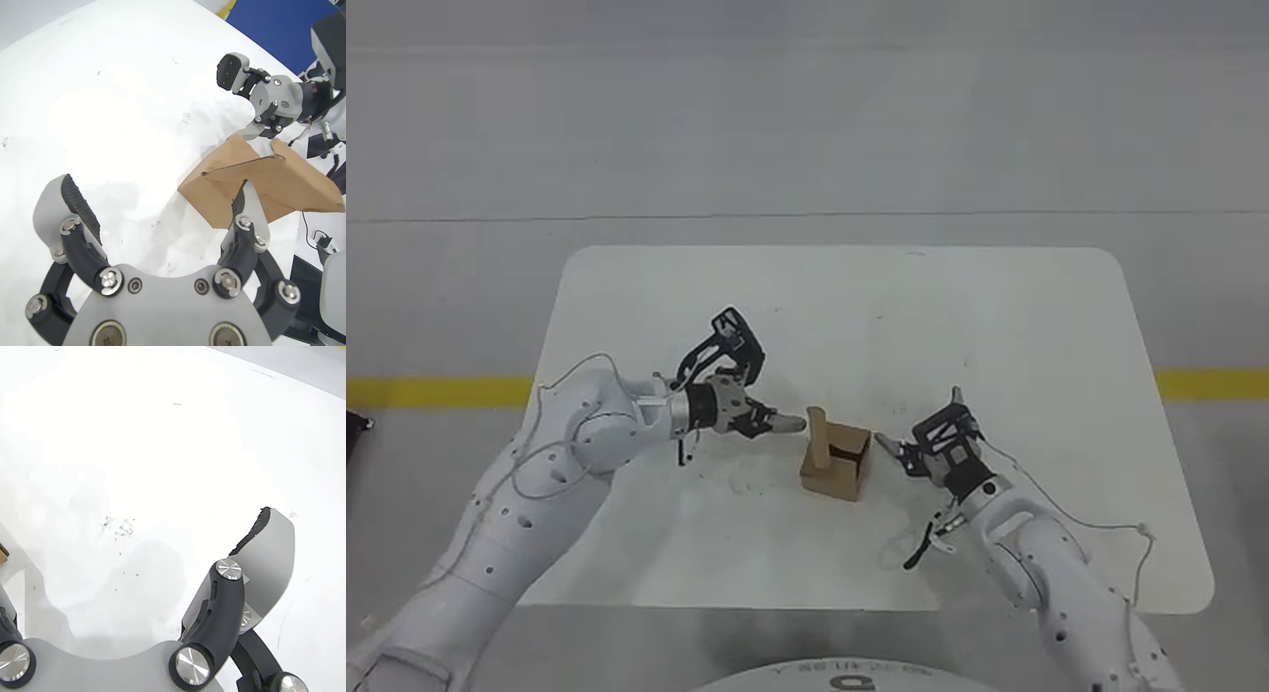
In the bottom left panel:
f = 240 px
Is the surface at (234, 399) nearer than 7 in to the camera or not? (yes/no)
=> No.
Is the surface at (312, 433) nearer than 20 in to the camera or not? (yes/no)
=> Yes.
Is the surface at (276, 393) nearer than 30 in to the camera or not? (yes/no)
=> Yes.
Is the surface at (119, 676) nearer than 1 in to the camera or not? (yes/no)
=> No.
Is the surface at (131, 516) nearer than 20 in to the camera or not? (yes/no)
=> Yes.
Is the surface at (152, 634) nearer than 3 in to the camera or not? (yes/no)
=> No.
